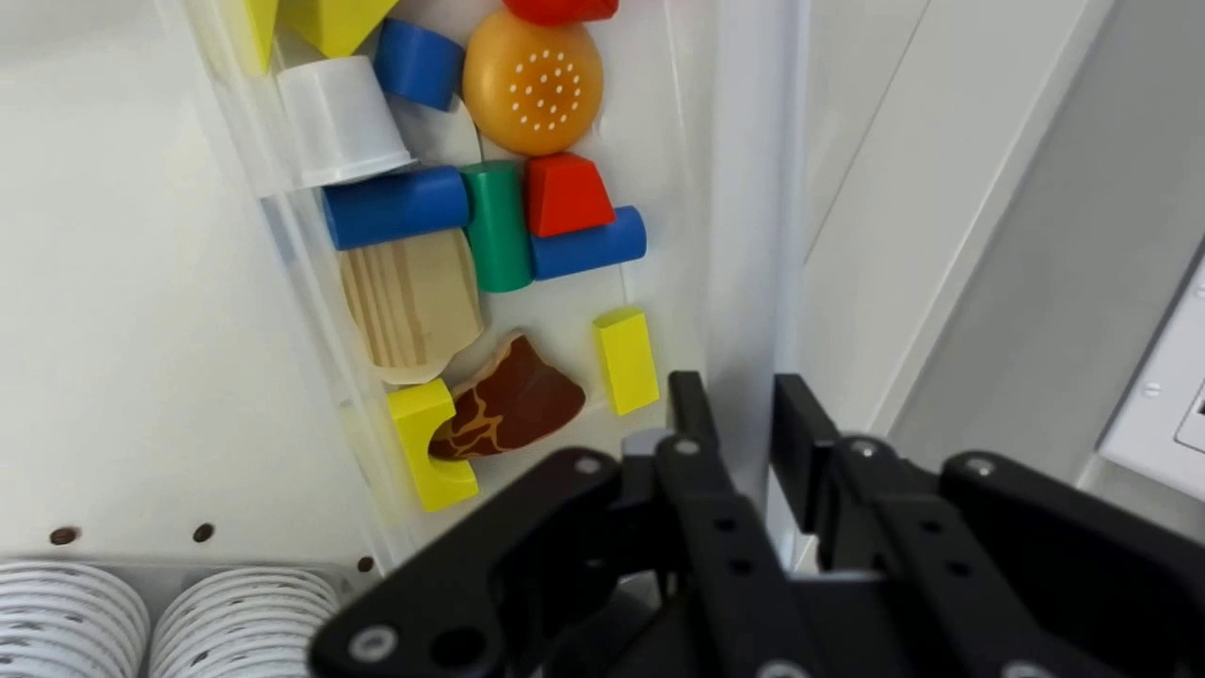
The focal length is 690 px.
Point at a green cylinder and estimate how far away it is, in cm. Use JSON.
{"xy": [495, 229], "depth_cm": 33.5}
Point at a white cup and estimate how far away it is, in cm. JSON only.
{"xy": [341, 119], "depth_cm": 27.9}
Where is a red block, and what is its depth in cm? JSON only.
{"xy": [570, 208], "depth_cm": 34.7}
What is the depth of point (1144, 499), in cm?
30.1
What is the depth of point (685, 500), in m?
0.10
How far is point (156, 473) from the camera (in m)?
0.33
